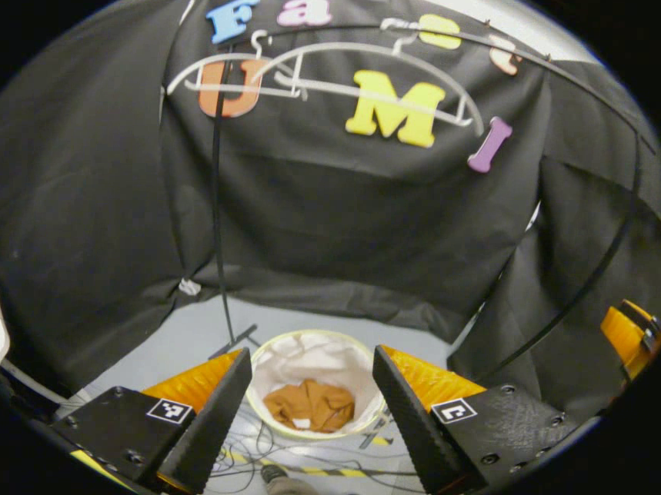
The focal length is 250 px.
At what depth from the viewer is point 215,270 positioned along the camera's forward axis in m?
1.167

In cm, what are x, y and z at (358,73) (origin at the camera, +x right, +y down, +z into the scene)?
(11.0, -67.6, 63.7)

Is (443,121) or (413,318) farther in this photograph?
(413,318)

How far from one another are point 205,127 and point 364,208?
733mm

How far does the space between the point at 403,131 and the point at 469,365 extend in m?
1.135

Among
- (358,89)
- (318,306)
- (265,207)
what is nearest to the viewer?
(358,89)

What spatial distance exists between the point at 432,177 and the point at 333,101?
1.526ft

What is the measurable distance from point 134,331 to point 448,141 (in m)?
1.683

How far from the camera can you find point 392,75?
2.062 feet

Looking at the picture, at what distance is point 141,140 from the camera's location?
2.280ft

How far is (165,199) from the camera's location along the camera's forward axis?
90.1 centimetres

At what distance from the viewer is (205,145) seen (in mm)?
812

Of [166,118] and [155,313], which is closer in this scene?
[166,118]

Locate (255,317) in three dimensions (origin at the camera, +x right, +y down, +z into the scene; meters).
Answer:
(-0.369, 0.401, 1.143)

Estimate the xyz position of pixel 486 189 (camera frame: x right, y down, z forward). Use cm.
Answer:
(62.5, -25.9, 81.1)

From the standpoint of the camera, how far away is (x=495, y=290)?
0.943 meters

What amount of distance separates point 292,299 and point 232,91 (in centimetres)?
108.4

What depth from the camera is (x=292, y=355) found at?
25.33 inches

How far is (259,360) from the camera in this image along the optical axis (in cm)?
55.9

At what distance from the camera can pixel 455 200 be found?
855mm

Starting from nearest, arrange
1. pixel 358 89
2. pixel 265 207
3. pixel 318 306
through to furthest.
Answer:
pixel 358 89
pixel 265 207
pixel 318 306

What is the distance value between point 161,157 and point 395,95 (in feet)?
3.258

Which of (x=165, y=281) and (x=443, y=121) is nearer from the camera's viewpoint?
(x=443, y=121)
